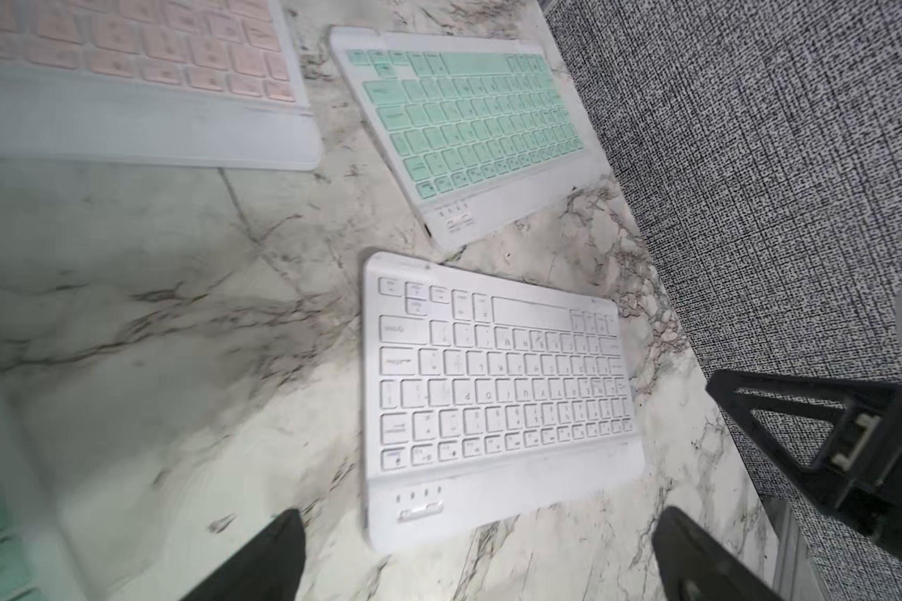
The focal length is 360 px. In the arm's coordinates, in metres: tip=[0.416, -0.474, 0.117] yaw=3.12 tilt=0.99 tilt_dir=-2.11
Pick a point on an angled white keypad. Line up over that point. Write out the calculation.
Angled white keypad: pixel (499, 385)
Going straight down, the gripper lands at: (349, 495)
Error right in the image ≈ 0.094 m
Error up in the image ≈ 0.059 m
Image right, in the arm's axes = (cos(yaw), sin(yaw)) = (cos(3.12), sin(3.12)) = (-1.000, 0.022)
Image up, in the arm's axes = (-sin(yaw), cos(yaw)) = (-0.022, -1.000)
Move = error right · image right + error up · image up = 0.094 · (-1.000, 0.022) + 0.059 · (-0.022, -1.000) = (-0.095, -0.057) m
Goal = tip + move = (0.416, -0.474) + (-0.095, -0.057) = (0.321, -0.531) m
Distance to move = √((-0.095)² + (-0.057)²) = 0.111 m
Lined up before moving (within 0.02 m)? 0.111 ≥ 0.02, so no
